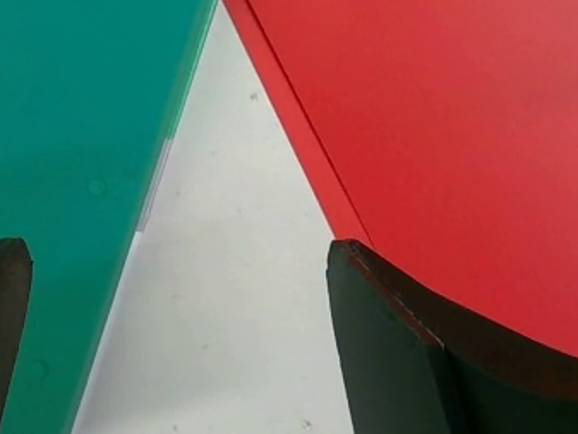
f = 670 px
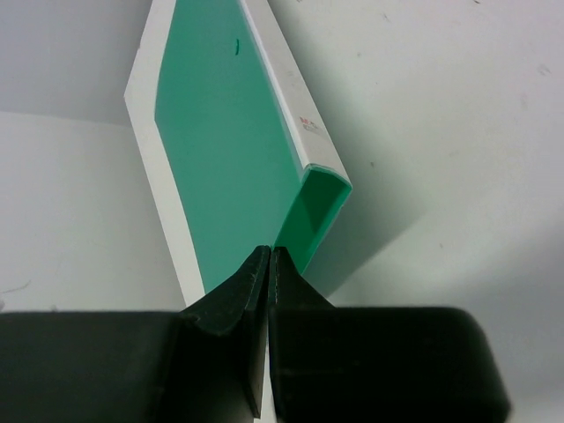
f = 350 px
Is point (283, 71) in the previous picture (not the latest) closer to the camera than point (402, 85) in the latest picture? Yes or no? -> No
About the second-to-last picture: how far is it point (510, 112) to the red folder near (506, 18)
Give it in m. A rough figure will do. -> About 0.04 m
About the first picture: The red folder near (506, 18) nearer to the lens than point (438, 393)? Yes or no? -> No
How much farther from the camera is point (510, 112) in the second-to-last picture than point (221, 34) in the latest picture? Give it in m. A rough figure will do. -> 0.06 m
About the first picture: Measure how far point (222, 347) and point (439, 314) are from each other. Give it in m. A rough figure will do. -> About 0.22 m
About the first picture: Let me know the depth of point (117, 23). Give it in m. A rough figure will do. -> About 0.27 m
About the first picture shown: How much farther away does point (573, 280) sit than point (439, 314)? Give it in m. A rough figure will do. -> About 0.21 m
